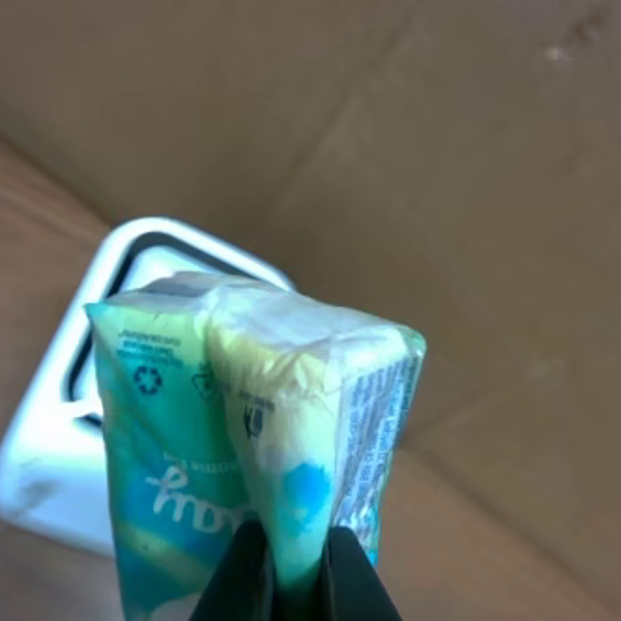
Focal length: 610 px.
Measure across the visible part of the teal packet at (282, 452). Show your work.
True size ≈ 5.0 cm
Edge pixels: (109, 473), (395, 440)
Size in pixels = √((395 - 109)² + (473 - 440)²) = 288 px
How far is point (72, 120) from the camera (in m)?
0.318
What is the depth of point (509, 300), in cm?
26.6
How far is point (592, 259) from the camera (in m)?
0.234
